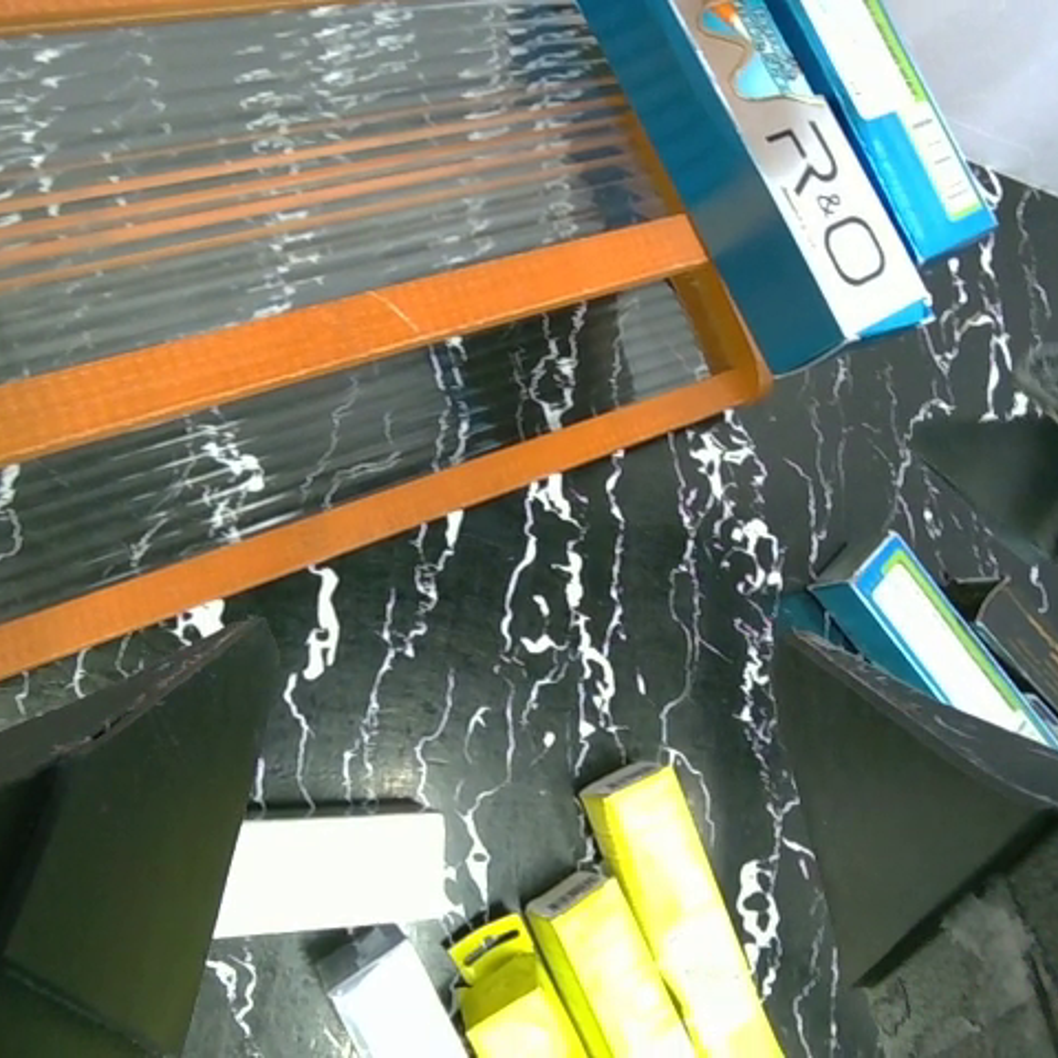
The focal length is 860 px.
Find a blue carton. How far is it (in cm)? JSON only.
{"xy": [796, 232], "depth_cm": 29.2}
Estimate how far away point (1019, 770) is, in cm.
8.5
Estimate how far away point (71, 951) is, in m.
0.083
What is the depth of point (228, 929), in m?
0.334
